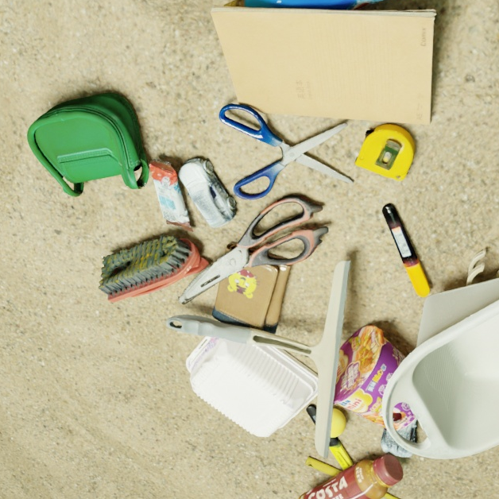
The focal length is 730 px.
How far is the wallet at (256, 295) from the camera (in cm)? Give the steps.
Opposite edges: (285, 266), (269, 332)
Physical size across the view ≈ 8.8 cm
Size in the image = √((285 - 269)² + (332 - 266)²) = 68 px
Distance = focal length · physical size / size in the image = 730 · 8.8 / 68 = 94.5 cm
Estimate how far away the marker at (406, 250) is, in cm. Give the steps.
Opposite edges: (386, 204), (426, 296)
Physical size across the view ≈ 11.7 cm
Size in the image = √((426 - 386)² + (296 - 204)²) = 100 px
Distance = focal length · physical size / size in the image = 730 · 11.7 / 100 = 85.4 cm
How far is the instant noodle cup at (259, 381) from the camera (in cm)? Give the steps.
Opposite edges: (199, 342), (300, 413)
Physical size across the view ≈ 17.1 cm
Size in the image = √((300 - 199)² + (413 - 342)²) = 123 px
Distance = focal length · physical size / size in the image = 730 · 17.1 / 123 = 101.5 cm
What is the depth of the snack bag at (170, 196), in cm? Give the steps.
Opposite edges: (160, 161), (180, 226)
Physical size across the view ≈ 8.5 cm
Size in the image = √((180 - 160)² + (226 - 161)²) = 68 px
Distance = focal length · physical size / size in the image = 730 · 8.5 / 68 = 91.2 cm
